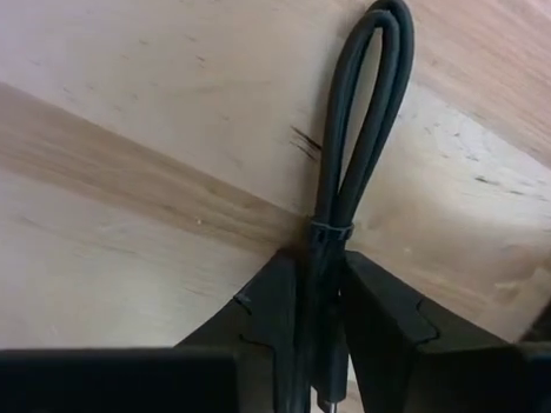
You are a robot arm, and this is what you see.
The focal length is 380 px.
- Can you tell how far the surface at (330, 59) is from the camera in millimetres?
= 93
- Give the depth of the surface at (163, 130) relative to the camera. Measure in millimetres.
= 94
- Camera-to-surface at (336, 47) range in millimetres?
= 92
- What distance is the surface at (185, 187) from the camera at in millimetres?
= 99
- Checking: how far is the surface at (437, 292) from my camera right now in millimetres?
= 120
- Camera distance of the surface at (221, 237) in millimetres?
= 105
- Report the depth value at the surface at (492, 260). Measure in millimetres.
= 119
